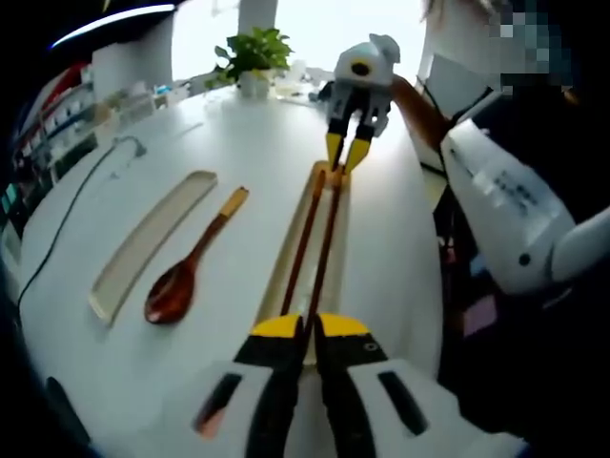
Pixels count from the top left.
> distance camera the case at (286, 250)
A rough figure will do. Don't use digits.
nineteen centimetres
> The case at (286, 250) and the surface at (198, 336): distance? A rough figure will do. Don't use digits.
eleven centimetres
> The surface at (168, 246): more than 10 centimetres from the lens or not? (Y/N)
Y
